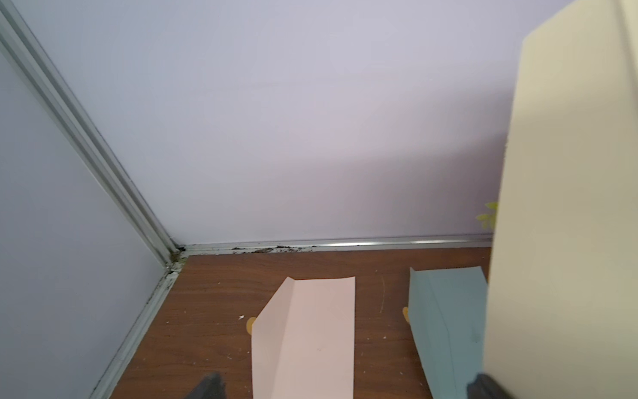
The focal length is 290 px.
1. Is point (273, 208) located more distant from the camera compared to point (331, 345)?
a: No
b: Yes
b
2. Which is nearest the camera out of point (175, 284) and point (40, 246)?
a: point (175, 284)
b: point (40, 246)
b
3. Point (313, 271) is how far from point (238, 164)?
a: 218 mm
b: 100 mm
a
